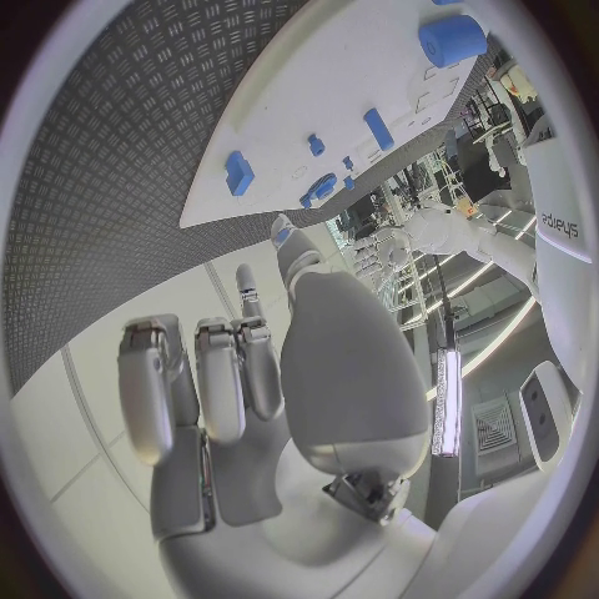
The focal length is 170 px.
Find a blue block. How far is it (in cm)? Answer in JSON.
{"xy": [240, 171], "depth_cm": 11.3}
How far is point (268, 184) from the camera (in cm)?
19.1
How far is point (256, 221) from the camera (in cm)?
29.0
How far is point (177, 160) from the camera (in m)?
0.092
